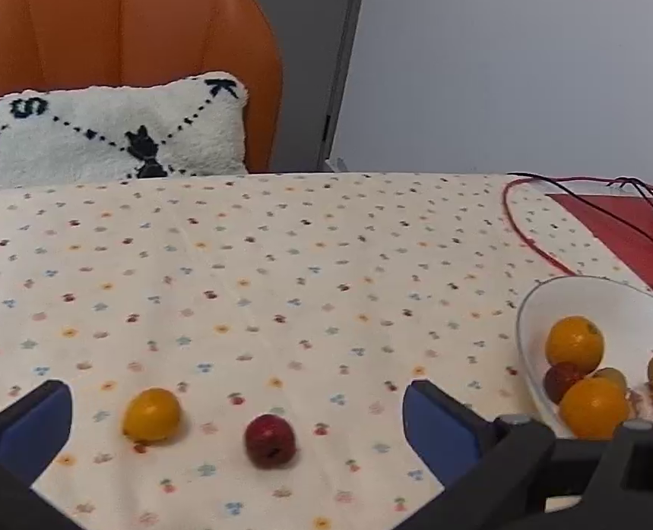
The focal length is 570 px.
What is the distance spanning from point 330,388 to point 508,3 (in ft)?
4.036

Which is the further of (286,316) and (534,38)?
(534,38)

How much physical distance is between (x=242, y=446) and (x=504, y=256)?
294 millimetres

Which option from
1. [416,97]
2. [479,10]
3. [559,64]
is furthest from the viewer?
[416,97]

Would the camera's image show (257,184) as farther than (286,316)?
Yes

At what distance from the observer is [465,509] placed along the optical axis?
72 millimetres

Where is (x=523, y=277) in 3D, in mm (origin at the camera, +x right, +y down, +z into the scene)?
(161, 10, 441)

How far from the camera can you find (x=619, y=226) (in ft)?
1.905

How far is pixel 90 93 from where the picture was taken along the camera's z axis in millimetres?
678

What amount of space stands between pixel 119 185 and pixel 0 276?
14.6 cm

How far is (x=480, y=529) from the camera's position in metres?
0.069

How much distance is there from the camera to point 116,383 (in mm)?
265

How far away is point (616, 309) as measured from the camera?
378 mm

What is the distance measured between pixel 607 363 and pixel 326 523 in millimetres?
238

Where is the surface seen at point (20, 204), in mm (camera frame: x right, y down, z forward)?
(-229, -46, 379)

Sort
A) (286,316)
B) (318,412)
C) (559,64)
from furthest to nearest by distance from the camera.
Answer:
(559,64), (286,316), (318,412)

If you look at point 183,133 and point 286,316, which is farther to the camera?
point 183,133

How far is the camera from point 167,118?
0.740 m

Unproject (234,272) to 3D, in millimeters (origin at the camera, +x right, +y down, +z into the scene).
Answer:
(-60, 5, 368)

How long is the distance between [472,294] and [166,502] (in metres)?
0.264

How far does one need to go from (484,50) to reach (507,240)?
3.287 ft

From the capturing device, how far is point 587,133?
107.5 cm

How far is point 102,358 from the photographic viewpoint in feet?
0.915
